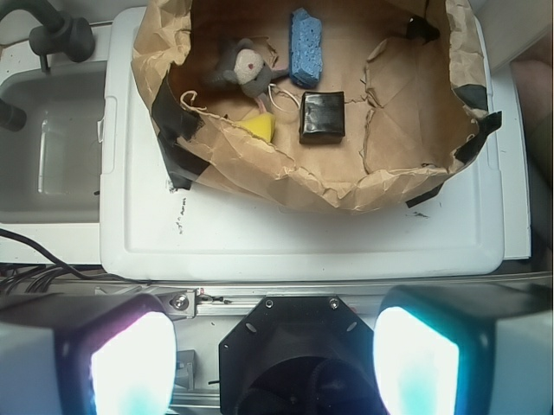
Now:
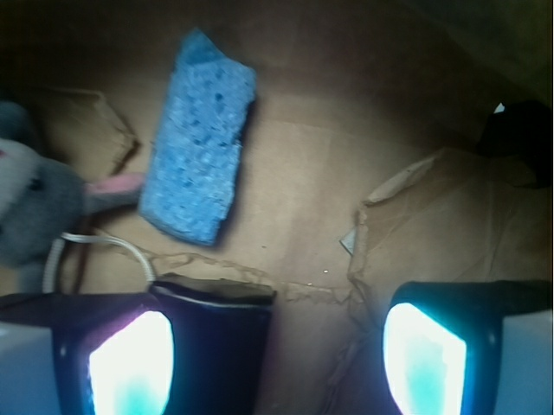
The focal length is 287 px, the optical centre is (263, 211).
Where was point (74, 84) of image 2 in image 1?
[245, 36]
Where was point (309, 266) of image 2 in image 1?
[350, 89]
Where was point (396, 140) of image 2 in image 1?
[374, 39]
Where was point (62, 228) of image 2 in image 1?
[269, 81]
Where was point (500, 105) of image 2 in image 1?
[411, 18]
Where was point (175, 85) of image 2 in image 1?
[297, 28]
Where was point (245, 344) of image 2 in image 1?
[338, 104]
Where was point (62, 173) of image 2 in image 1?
[265, 63]
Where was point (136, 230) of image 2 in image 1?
[286, 85]
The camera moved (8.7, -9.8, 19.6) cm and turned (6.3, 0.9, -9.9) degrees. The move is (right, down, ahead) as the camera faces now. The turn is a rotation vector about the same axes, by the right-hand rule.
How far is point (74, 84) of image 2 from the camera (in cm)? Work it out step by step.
In image 1: (245, 36)
Lens distortion: too large to triangulate
Depth ≈ 11.6 cm
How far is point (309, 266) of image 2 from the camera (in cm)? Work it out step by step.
In image 1: (350, 89)
Lens distortion: small
With the camera's turn undone = (350, 89) rotated by (-6.3, -0.9, 9.9) degrees = (358, 141)
Parallax in y = 141 - 266 = -125 px
Pixels from centre = 141 - 211 = -70 px
Depth = (focal length × move down - pixels from centre × move ahead) / parallax = (287 × (-9.8) - (-70) × 19.6) / (-125) = (-2812.6 - (-1372)) / (-125) = -1440.6 / (-125) = 11.5 cm
